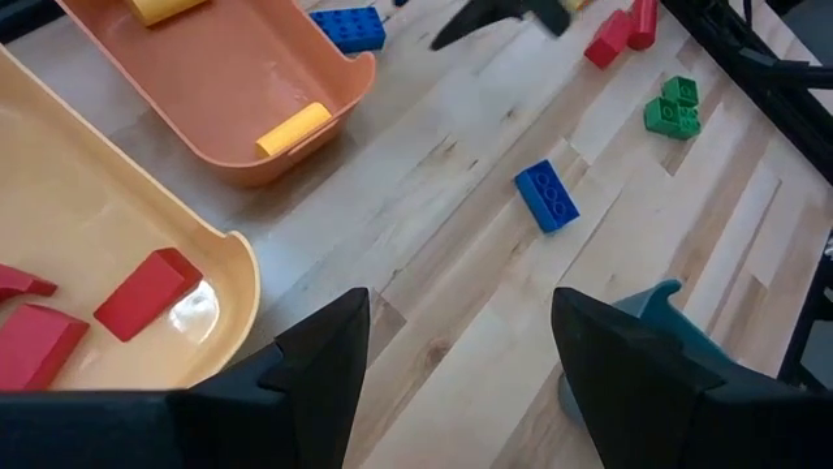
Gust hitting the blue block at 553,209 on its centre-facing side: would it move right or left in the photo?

Right.

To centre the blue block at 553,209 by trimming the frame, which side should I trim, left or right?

Left.

